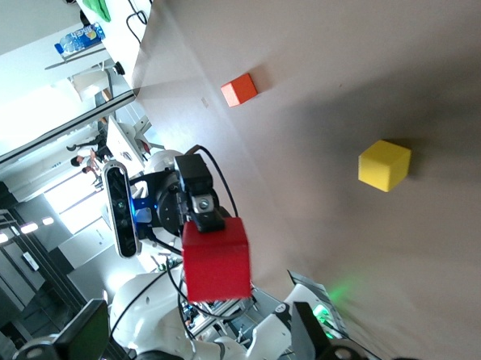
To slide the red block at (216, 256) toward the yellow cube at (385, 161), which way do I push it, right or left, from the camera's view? right
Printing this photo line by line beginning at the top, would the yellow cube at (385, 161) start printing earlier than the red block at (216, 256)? yes
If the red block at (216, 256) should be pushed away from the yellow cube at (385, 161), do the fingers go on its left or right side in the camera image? right
